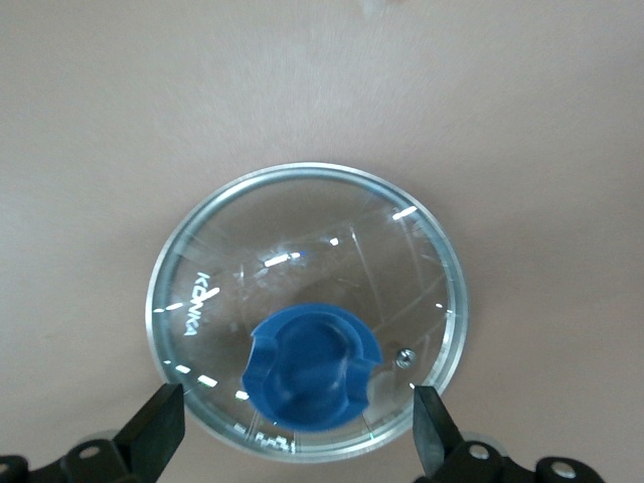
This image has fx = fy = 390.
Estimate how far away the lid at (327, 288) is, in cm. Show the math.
Real span ≈ 17.3 cm
Endpoints: (205, 425), (411, 196)
Span in pixels = √((411 − 205)² + (425 − 196)²) = 308 px
Depth = focal length × real span / span in pixels = 390 × 17.3 / 308 = 21.9 cm
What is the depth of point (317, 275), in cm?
21.0
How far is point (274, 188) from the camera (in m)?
0.199
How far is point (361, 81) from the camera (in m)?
0.190
